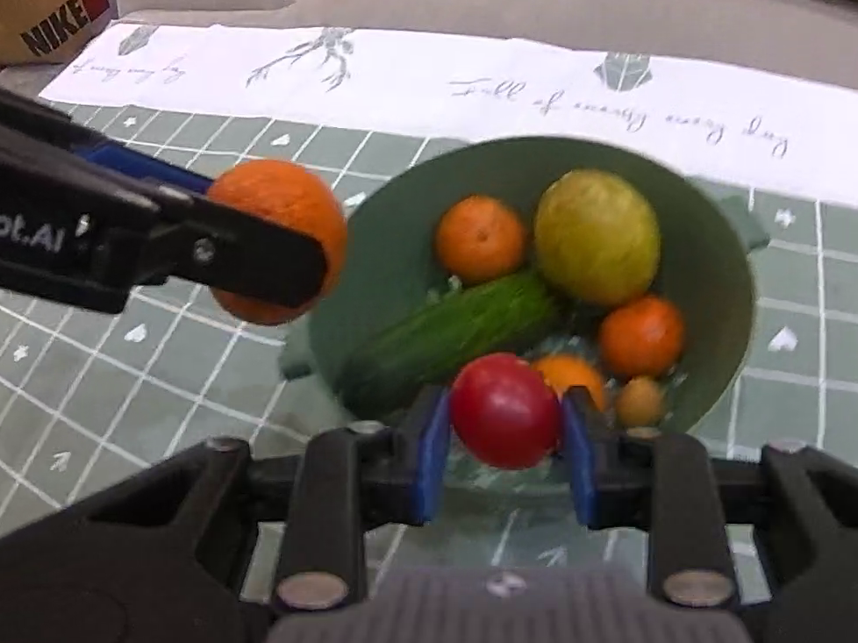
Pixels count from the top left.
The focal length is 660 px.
**If the cucumber were moved to exactly where the small red fruit at (504, 408) is, would it look smaller in the photo?**
no

**Which fits the blank to make this false, farther from or closer to: 'the small red fruit at (504, 408) is ___ the camera than the cucumber'?**
farther from

